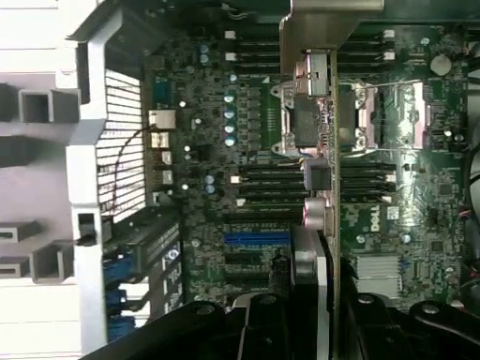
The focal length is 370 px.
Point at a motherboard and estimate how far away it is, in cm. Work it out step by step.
Pixel: (233, 147)
Endpoints: (148, 161), (460, 168)
Span in pixels = √((460 − 148)² + (168 − 161)²) = 312 px
Actual span ≈ 30.1 cm
Depth = focal length × actual span ÷ span in pixels = 370 × 30.1 ÷ 312 = 35.7 cm
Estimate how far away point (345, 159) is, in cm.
36.2
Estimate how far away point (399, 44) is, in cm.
35.5
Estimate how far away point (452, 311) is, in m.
0.099
